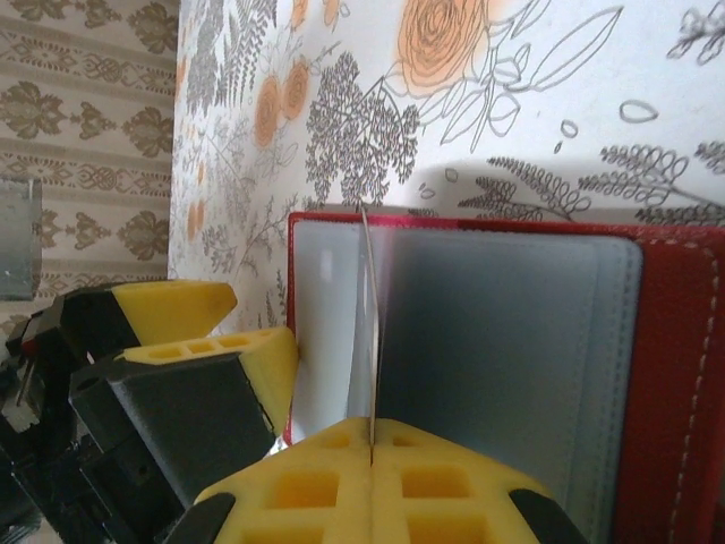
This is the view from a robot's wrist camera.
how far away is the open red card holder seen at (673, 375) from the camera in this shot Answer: Somewhere near 0.068 metres.
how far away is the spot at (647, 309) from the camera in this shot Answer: Somewhere near 0.071 metres.
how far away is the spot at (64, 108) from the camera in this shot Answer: Somewhere near 0.548 metres.
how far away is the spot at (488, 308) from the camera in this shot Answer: Somewhere near 0.097 metres.
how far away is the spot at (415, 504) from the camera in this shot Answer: Somewhere near 0.060 metres.
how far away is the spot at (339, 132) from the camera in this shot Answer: Somewhere near 0.174 metres.
